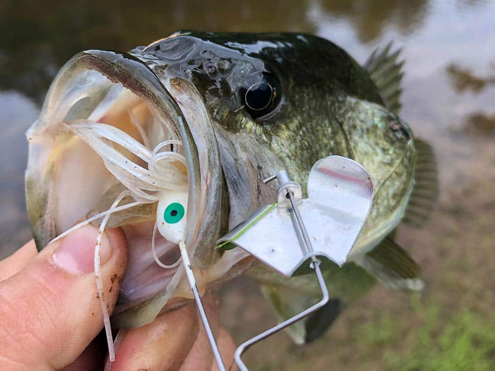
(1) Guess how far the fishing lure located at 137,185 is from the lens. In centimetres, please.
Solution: ~16.5 cm
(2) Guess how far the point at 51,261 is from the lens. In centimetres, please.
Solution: ~16.6 cm
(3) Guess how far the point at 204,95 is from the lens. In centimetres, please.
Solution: ~16.8 cm
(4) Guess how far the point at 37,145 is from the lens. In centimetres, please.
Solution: ~17.7 cm
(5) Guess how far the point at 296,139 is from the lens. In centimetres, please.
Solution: ~19.1 cm
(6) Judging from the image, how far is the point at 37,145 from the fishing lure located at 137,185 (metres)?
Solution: ~0.041 m
